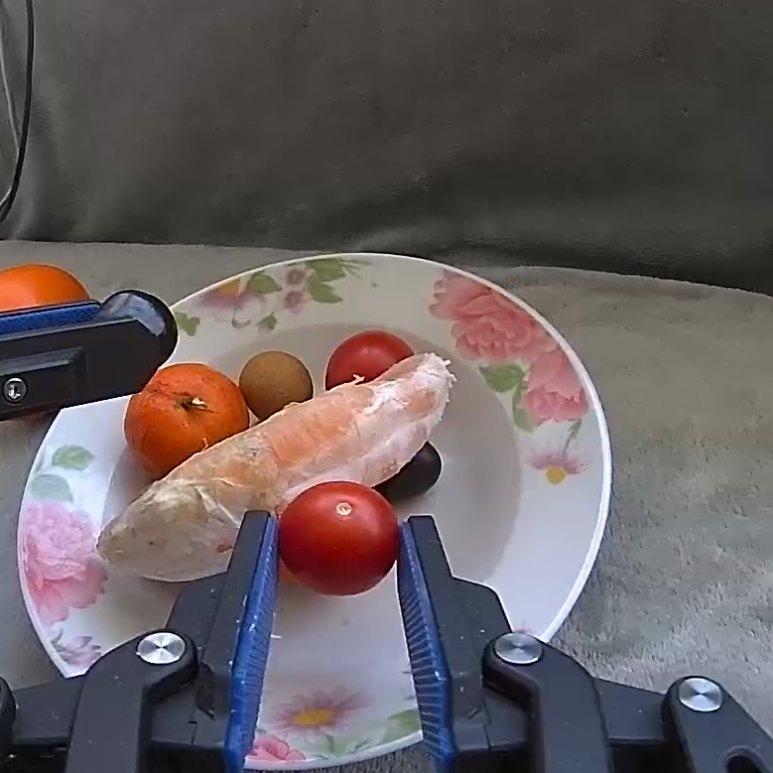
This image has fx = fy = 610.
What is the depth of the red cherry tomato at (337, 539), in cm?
12.5
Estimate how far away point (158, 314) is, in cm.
15.2
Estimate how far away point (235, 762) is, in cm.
6.6
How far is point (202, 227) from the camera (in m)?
0.344
